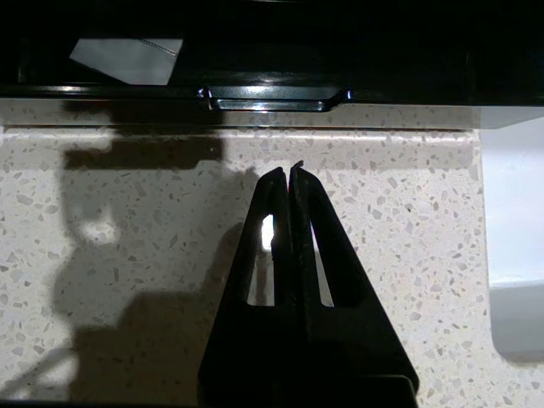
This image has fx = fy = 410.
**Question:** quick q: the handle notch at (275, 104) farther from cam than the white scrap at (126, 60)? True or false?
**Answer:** false

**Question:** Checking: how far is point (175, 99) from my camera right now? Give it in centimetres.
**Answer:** roughly 12.5cm

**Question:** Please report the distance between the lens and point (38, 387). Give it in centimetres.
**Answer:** roughly 16.5cm

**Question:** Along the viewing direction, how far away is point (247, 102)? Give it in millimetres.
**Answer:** roughly 138mm

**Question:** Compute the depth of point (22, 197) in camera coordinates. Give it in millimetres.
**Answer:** roughly 167mm

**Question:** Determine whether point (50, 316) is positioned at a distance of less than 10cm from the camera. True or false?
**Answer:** false

